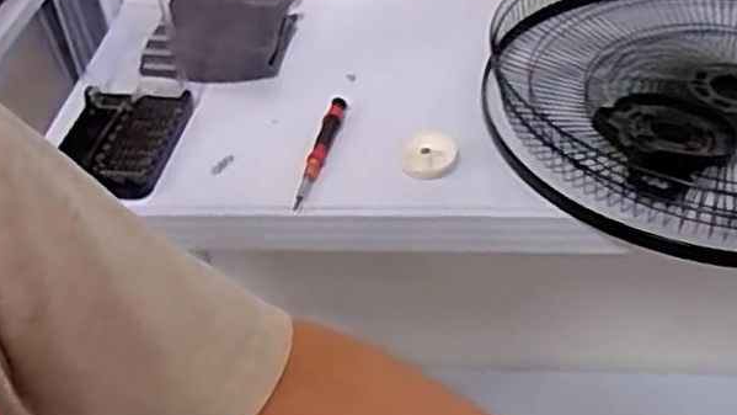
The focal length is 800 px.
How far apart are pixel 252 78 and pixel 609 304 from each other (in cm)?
83.0

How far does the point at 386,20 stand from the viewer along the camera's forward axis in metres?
1.124

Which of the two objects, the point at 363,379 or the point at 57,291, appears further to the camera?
the point at 363,379

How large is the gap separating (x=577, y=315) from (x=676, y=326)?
179mm

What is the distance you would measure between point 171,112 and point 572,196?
42.9cm

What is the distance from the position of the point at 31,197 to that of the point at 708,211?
53.8 centimetres

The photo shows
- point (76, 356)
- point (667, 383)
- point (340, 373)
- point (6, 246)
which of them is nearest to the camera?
point (6, 246)

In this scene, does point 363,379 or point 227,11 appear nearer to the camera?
point 363,379

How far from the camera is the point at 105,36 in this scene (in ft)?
3.631

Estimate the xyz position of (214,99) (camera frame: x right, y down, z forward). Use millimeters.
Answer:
(-173, -121, 946)

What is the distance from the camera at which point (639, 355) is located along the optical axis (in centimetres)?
150.0

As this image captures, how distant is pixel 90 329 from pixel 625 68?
67.2cm

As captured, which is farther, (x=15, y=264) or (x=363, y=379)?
(x=363, y=379)

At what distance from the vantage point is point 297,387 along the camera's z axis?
1.291 ft

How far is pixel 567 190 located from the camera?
2.393 feet

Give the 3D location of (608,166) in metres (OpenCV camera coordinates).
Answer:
(0.216, -0.036, 0.715)

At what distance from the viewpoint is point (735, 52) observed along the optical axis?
87.4cm

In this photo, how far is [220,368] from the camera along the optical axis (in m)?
0.376

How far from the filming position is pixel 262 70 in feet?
3.046

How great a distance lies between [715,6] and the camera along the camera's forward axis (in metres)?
1.009

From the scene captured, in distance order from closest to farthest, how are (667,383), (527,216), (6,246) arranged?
(6,246)
(527,216)
(667,383)

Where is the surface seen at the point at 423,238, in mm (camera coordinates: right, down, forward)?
(57, 32, 807)

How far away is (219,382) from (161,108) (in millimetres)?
555
